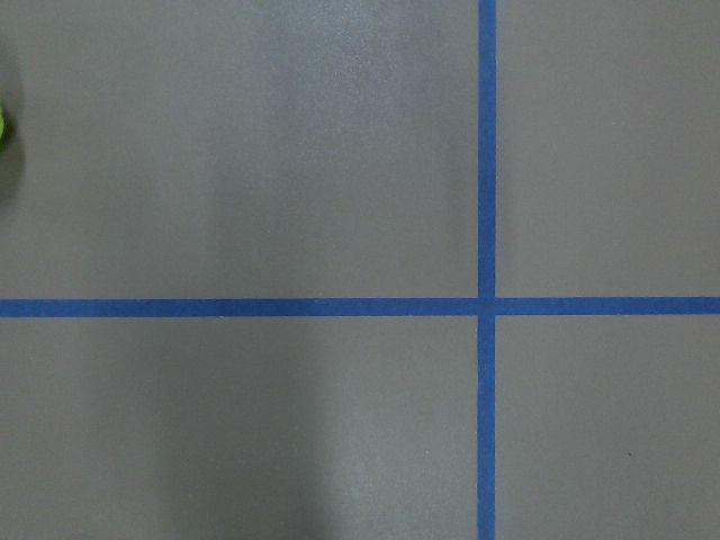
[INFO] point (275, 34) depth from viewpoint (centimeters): 29.2
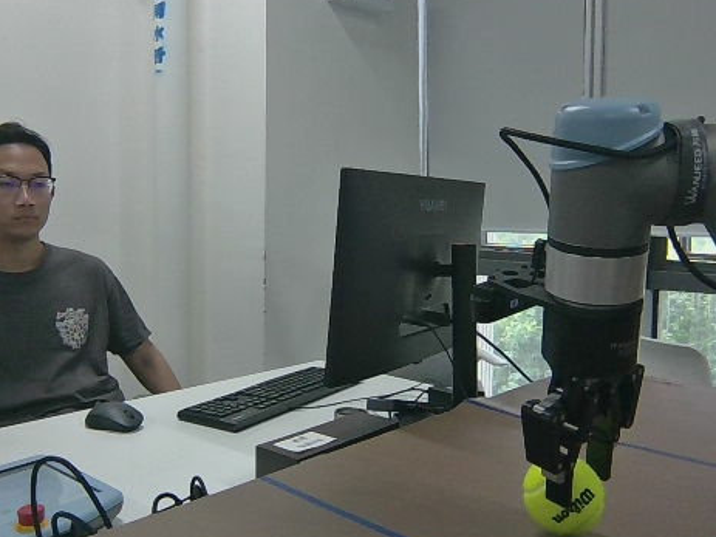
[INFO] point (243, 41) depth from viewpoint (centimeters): 237.8
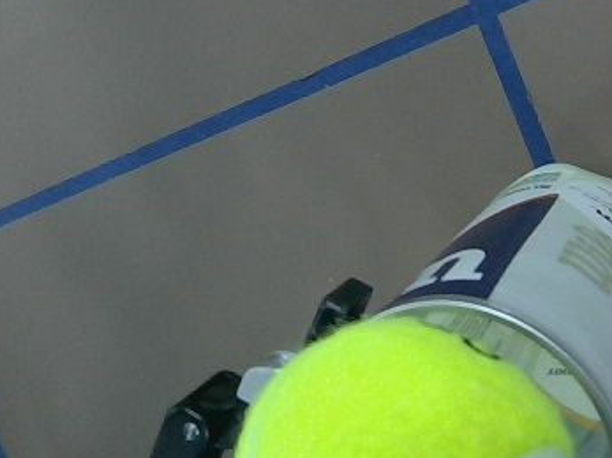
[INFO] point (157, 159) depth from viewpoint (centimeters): 45.2
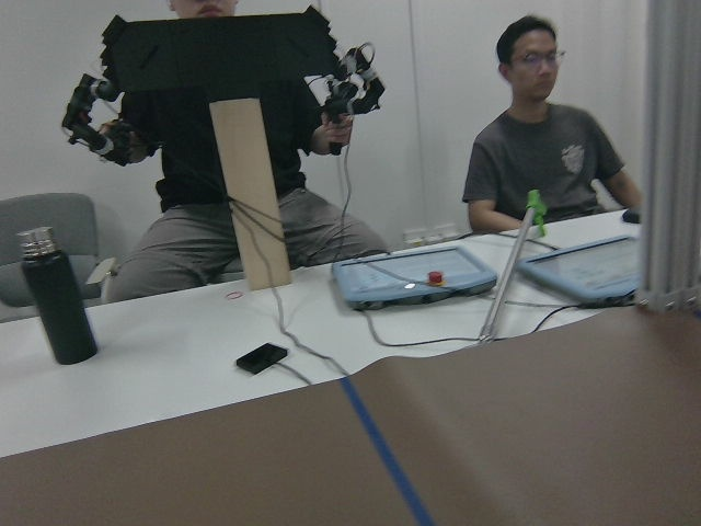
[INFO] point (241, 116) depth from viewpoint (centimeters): 93.1
